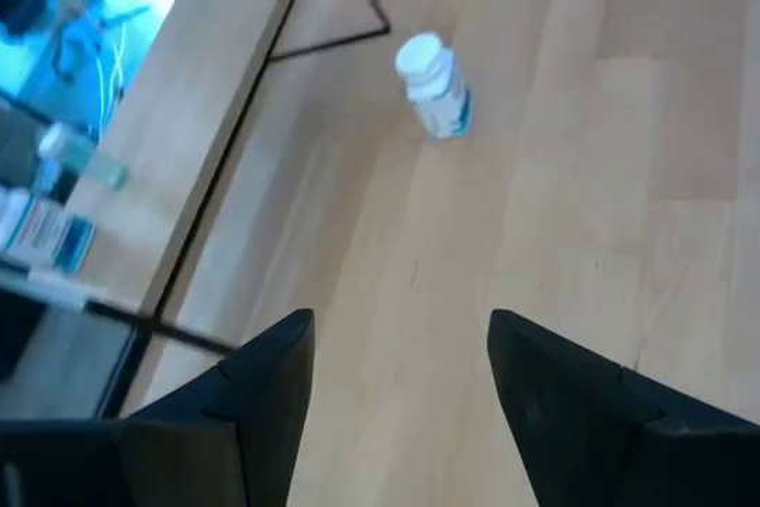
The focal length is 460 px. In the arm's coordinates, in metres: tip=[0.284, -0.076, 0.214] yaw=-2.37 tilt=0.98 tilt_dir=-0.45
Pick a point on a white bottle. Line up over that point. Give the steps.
White bottle: pixel (428, 71)
Spot straight below the gripper: (543, 457)
Offset right in the image ≈ -0.018 m
Offset up in the image ≈ 0.271 m
Image right, in the arm's axes = (cos(yaw), sin(yaw)) = (cos(-2.37), sin(-2.37)) = (-0.717, -0.697)
Image up, in the arm's axes = (-sin(yaw), cos(yaw)) = (0.697, -0.717)
Move = offset right · image right + offset up · image up = -0.018 · (-0.717, -0.697) + 0.271 · (0.697, -0.717) = (0.202, -0.182) m
Target = tip + move = (0.284, -0.076) + (0.202, -0.182) = (0.486, -0.258) m
Distance to move = √(0.202² + (-0.182)²) = 0.272 m
Lined up before the move (within 0.02 m)? 0.272 ≥ 0.02, so no
